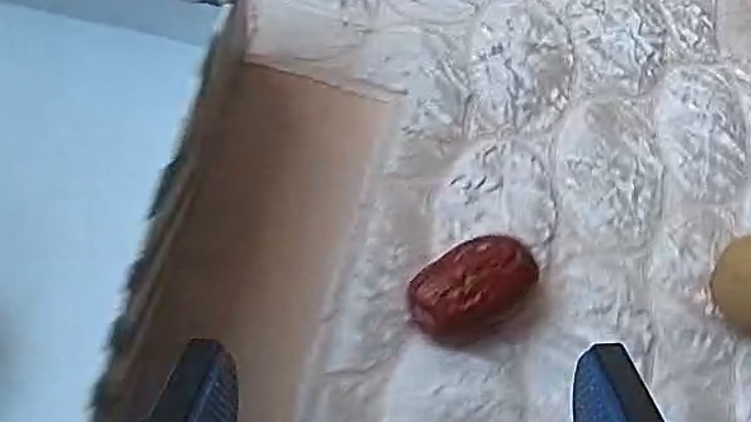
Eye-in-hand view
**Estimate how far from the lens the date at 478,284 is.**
approximately 15.9 cm

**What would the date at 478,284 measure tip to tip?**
approximately 2.9 cm

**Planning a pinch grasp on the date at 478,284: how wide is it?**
approximately 1.8 cm

